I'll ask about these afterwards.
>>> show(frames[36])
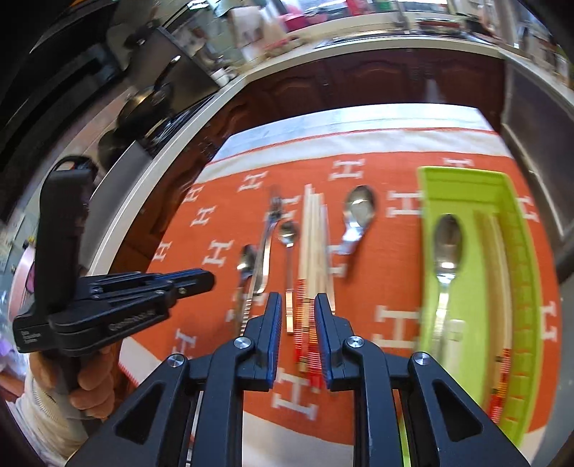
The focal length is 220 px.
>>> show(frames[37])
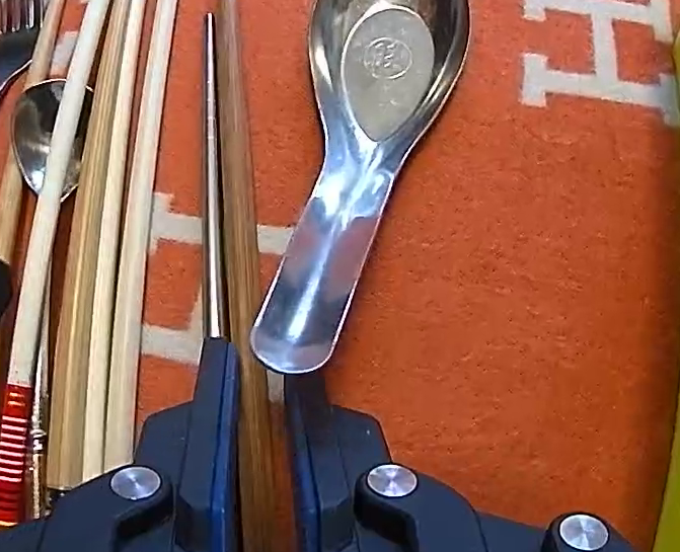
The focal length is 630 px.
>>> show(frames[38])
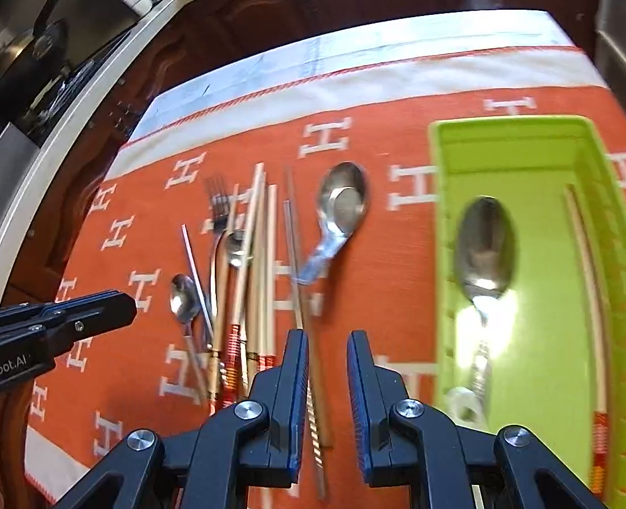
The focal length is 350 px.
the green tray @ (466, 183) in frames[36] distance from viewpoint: 193 mm
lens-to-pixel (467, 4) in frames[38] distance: 635 mm
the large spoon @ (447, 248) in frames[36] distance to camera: 176 mm
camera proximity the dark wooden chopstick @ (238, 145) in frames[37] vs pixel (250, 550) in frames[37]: Pixel (250, 550) in frames[37]
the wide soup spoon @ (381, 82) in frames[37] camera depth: 146 mm
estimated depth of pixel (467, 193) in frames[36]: 201 mm
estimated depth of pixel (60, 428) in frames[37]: 125 mm
